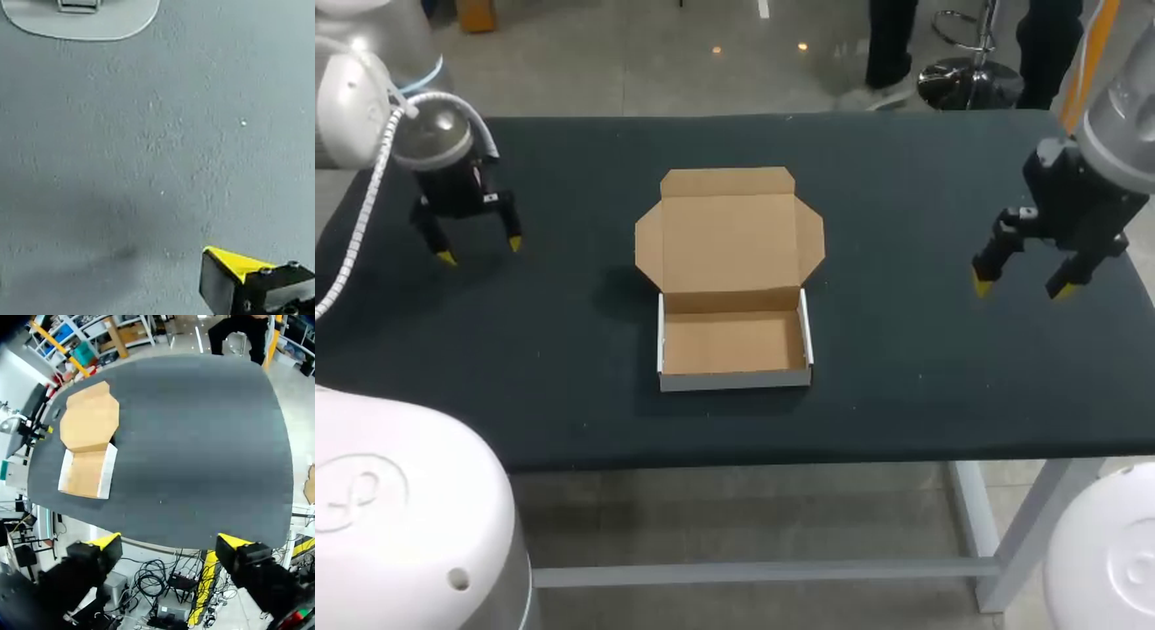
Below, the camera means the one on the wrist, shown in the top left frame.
* **range to point (144, 25) (cm):** 13.4
* **estimated depth of point (113, 233) (cm):** 12.9
* **lens-to-point (120, 102) distance (cm):** 13.1
* **nearest pick (point (185, 42), point (6, 223)):** point (6, 223)
* **point (75, 83) depth value (cm):** 12.6
* **point (177, 44) depth (cm):** 13.9
